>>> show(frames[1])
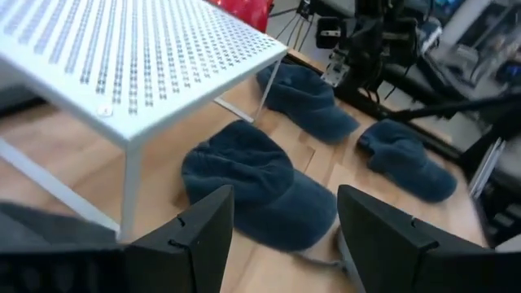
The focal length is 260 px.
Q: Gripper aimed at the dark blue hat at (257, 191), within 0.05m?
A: nope
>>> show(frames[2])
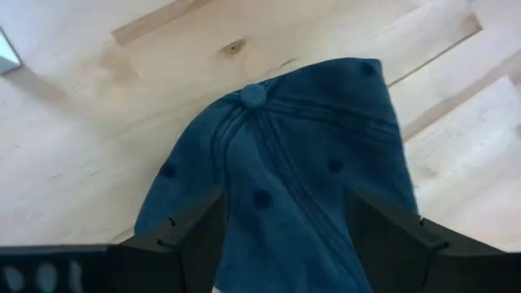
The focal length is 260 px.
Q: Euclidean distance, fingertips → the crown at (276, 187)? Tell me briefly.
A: My estimate: 0.059m.
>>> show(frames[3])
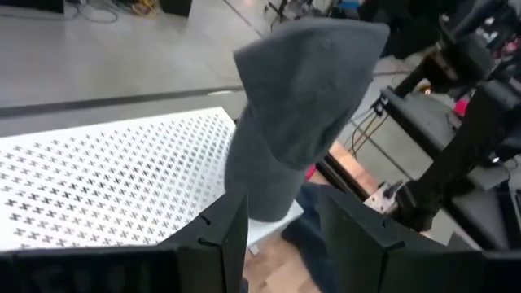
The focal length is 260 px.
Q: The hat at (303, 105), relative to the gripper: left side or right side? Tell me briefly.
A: I'm going with right.
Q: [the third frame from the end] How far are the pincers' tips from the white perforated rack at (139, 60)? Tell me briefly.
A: Distance is 0.191m.
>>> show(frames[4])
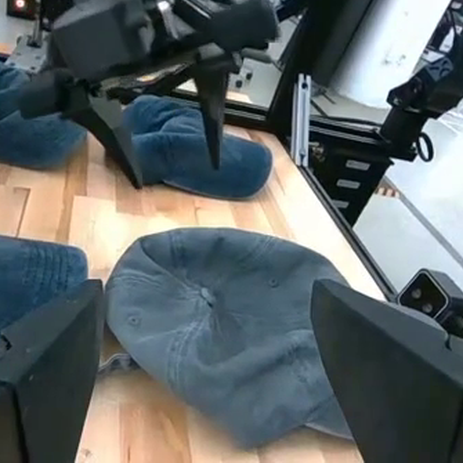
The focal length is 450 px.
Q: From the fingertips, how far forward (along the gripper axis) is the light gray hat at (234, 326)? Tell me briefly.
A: The light gray hat at (234, 326) is 0.204m ahead.
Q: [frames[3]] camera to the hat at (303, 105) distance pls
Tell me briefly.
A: About 0.226m from the camera.
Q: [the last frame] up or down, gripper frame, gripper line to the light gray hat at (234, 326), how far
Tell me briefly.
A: Jog 0.143m down.
